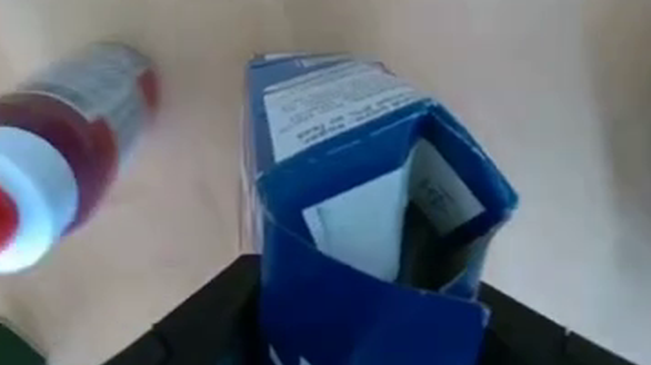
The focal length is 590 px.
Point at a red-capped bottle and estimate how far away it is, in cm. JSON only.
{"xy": [11, 186], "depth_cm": 11.2}
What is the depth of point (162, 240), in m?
0.23
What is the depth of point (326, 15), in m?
0.19
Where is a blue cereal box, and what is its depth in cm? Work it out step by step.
Pixel: (379, 191)
Endpoints: (262, 283), (477, 283)
Apparent size = 477 − 262 = 215 px
Actual size ≈ 2.9 cm
Depth = focal length × actual size ÷ apparent size = 590 × 2.9 ÷ 215 = 8.0 cm
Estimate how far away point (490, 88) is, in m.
0.20
